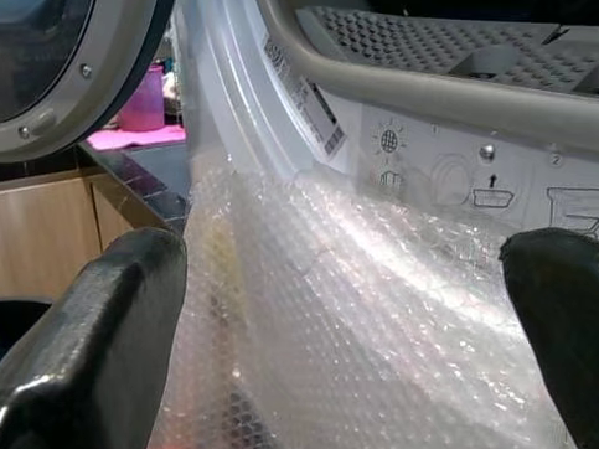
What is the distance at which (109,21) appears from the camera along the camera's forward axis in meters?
0.33

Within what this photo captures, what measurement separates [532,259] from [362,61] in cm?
16.8

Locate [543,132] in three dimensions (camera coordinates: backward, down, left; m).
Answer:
(-0.150, -0.028, -0.073)

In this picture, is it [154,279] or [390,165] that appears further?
[390,165]

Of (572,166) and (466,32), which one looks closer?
(572,166)

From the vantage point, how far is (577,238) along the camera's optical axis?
0.278 ft

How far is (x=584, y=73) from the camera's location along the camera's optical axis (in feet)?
0.55

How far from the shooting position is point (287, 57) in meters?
0.26

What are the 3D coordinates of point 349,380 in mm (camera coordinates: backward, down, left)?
(-222, 70, -22)

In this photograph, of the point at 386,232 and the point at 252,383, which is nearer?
the point at 386,232

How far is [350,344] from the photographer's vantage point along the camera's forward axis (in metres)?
0.21

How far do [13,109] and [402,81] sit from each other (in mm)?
312

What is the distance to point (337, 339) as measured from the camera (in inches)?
8.76

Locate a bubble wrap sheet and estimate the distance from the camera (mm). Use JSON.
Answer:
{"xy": [365, 344], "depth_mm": 207}

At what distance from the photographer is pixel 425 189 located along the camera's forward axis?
0.646ft

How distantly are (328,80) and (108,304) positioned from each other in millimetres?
180

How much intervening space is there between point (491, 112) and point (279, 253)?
0.13 m

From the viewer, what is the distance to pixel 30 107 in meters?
0.36
